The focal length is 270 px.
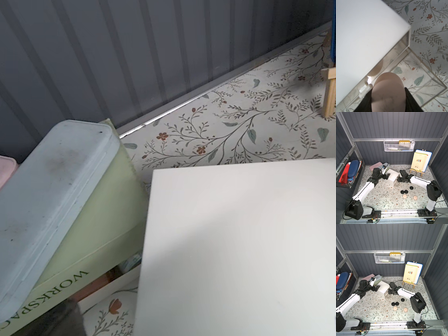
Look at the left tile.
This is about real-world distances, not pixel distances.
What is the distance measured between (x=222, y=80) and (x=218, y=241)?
1.377ft

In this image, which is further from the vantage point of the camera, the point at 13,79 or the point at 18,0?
the point at 13,79

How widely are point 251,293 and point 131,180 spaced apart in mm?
179

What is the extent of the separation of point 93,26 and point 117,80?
0.089 m

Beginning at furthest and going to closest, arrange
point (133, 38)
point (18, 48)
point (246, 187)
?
point (133, 38), point (18, 48), point (246, 187)

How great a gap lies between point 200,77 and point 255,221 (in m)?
0.409

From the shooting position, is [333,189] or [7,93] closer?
[333,189]

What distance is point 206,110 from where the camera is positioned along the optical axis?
0.489m

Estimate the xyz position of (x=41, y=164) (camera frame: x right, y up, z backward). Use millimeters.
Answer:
(-132, 4, -316)

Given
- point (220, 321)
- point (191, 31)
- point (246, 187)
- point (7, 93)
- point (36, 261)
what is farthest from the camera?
point (191, 31)

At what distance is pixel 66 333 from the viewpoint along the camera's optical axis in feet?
0.304

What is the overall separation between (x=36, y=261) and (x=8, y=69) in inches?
9.98

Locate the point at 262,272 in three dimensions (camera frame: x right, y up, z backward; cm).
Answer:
(6.7, -6.8, -18.2)

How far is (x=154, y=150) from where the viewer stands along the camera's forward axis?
457 mm

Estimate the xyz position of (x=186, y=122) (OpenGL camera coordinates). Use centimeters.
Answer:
(3.6, 7.7, -48.0)

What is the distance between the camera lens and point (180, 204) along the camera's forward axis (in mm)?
224

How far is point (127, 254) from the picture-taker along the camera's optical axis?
297mm

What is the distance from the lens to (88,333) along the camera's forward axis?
12.66 inches

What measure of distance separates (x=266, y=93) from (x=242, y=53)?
4.92 inches

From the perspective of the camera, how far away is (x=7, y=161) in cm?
34.0

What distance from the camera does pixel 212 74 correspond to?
21.98 inches

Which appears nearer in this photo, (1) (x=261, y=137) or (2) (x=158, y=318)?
(2) (x=158, y=318)

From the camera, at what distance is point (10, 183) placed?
310 millimetres
